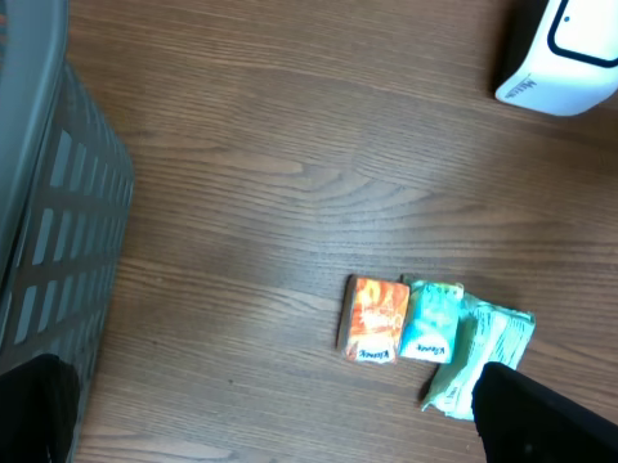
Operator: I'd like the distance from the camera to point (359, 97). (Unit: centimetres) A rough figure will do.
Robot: 42 centimetres.
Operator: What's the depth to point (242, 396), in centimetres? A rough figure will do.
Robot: 40 centimetres.
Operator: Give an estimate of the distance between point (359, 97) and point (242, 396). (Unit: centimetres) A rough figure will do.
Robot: 31 centimetres.
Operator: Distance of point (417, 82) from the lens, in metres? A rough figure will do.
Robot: 0.43 metres.
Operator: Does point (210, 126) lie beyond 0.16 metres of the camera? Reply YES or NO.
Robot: YES.
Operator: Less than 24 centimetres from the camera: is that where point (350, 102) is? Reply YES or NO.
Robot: NO.
